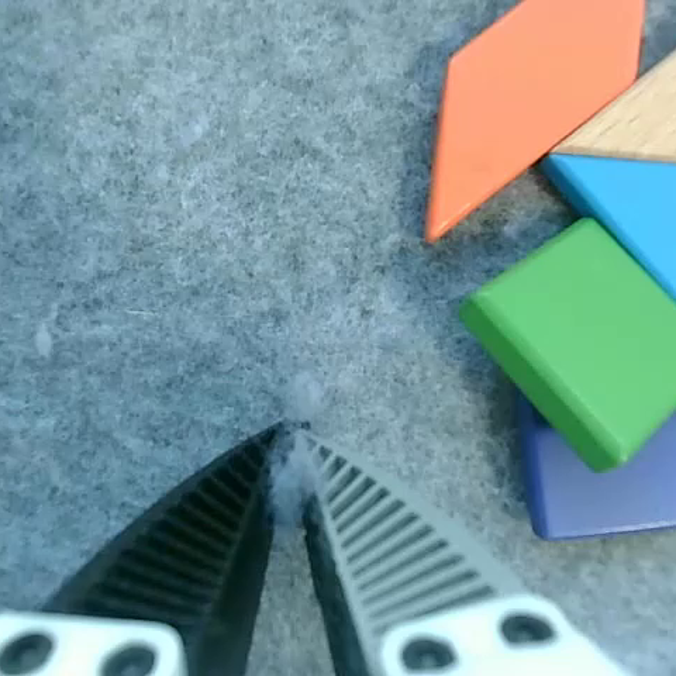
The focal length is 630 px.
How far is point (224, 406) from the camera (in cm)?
13.2
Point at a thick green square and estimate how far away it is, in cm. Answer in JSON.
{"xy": [592, 340], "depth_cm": 11.1}
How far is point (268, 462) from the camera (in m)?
0.117
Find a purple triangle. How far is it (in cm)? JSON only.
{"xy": [641, 486], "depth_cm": 11.5}
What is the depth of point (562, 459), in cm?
11.7
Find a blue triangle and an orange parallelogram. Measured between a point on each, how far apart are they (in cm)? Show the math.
Blue triangle: pixel (662, 217), depth: about 12.0 cm
Orange parallelogram: pixel (535, 99), depth: about 12.1 cm
Offset in the image plane: about 3.2 cm
Depth offset = 12.1 - 12.0 = 0.1 cm
Total distance = sqrt(offset in the image plane^2 + depth offset^2) = sqrt(3.2^2 + 0.1^2) = 3.2 cm
